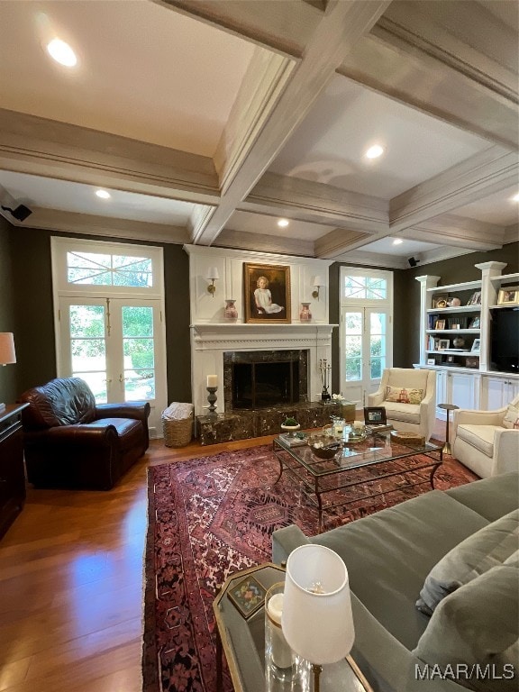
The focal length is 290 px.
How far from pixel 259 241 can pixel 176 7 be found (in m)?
3.22

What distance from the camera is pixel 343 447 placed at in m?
2.60

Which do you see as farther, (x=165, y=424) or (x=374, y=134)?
(x=165, y=424)

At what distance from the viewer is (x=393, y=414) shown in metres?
3.65

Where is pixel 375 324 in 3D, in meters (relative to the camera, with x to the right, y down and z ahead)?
(2.22, -0.41, 5.47)

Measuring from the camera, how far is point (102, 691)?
1.16 meters

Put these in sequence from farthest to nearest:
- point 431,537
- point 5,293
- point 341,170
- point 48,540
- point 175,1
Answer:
point 5,293 → point 341,170 → point 48,540 → point 431,537 → point 175,1

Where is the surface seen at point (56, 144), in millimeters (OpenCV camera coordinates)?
(-1409, -1397, 1978)

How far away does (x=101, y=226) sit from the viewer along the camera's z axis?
11.6 feet

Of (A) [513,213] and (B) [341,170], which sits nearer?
(B) [341,170]

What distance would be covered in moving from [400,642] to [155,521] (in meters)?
1.83

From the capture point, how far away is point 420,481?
8.71ft

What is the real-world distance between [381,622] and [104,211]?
4.19m

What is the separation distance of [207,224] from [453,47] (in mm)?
2392

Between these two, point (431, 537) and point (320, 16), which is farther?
point (431, 537)

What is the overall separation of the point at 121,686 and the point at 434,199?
386 cm

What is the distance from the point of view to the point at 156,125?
6.60ft

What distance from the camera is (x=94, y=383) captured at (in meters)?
3.68

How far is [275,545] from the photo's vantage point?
1332 mm

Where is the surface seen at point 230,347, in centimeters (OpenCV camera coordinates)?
(-43, 2, 420)

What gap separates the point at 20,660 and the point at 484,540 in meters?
2.01

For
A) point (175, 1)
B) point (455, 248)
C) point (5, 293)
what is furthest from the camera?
point (455, 248)

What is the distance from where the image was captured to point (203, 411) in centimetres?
404
